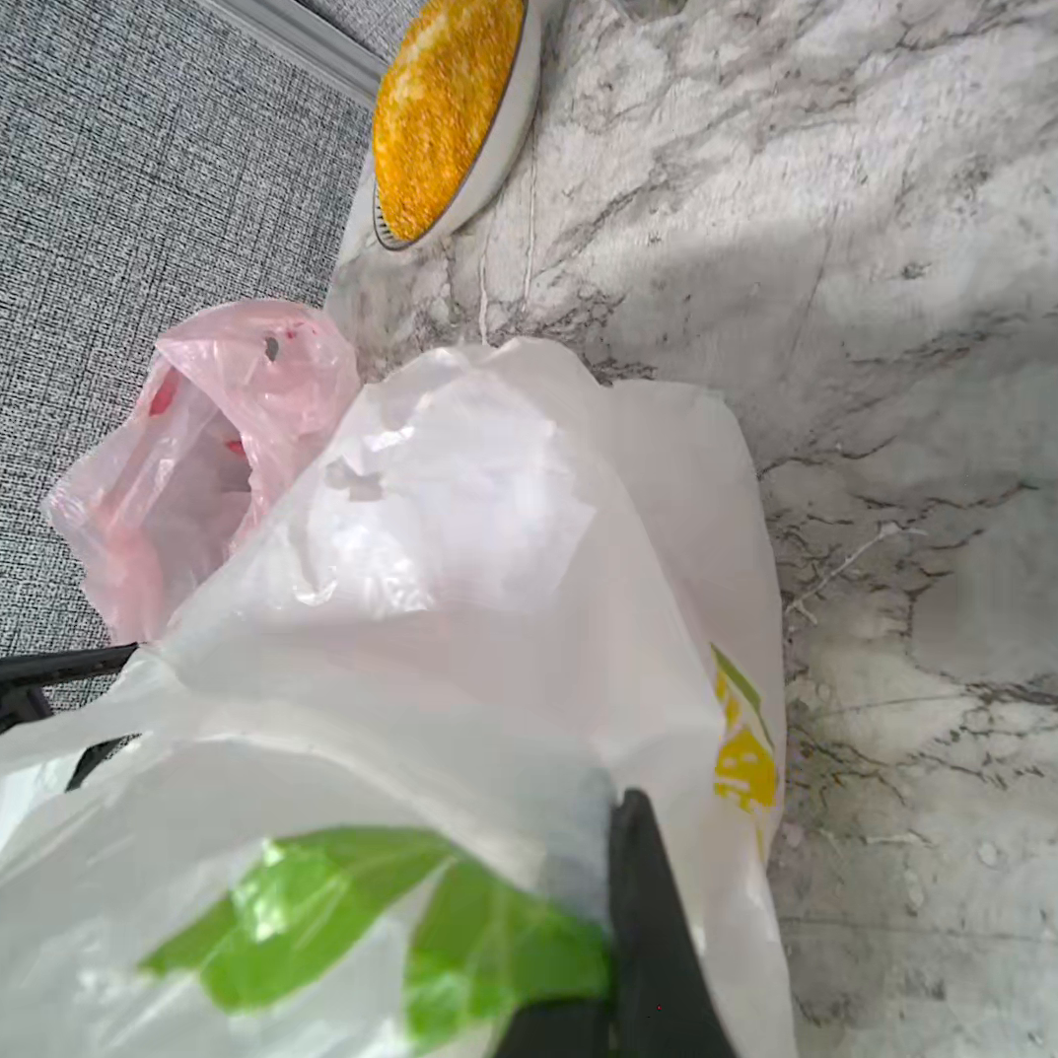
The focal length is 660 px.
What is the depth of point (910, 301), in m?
0.216
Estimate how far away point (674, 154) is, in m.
0.329
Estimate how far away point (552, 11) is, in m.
0.475
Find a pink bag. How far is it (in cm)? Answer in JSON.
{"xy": [248, 390], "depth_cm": 45.7}
